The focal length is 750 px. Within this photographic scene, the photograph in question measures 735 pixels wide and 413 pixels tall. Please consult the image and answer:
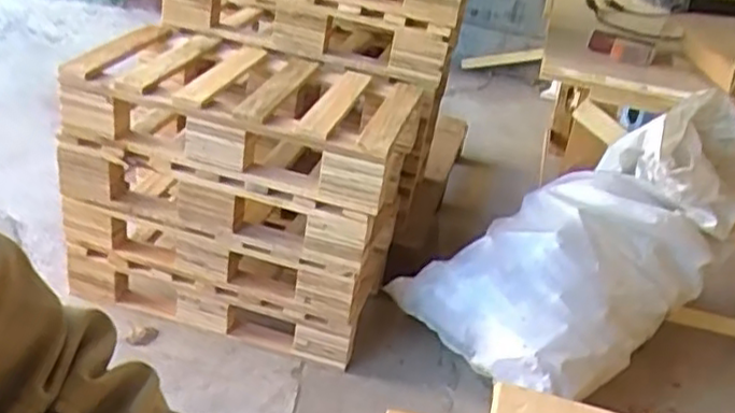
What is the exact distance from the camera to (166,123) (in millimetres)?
1534

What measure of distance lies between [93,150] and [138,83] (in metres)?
0.178

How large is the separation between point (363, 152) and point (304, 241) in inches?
9.43

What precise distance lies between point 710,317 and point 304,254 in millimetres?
1136

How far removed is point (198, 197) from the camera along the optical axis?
147.6cm

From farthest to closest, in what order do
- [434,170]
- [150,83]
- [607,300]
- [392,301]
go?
1. [434,170]
2. [392,301]
3. [607,300]
4. [150,83]

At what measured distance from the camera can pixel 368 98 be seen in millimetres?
1648

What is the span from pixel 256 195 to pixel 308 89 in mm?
328

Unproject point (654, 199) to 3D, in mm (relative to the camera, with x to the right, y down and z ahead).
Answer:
(693, -17, 1803)

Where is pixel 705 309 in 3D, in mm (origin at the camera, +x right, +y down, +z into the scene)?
(873, 266, 1930)

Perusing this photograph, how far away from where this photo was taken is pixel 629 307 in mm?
1592

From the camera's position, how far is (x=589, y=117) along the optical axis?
2103mm

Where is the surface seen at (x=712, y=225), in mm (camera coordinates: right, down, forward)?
(828, 45, 1792)

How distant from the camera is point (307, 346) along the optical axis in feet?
5.290

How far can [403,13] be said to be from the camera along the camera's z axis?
1.726m

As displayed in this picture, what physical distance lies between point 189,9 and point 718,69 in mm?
1587

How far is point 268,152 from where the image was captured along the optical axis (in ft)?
5.608

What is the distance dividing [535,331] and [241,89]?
32.13 inches

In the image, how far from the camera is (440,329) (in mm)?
1657

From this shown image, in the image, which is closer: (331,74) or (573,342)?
(573,342)

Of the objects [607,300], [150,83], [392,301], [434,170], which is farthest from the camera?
[434,170]

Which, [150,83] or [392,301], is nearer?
[150,83]

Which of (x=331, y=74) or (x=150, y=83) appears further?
(x=331, y=74)
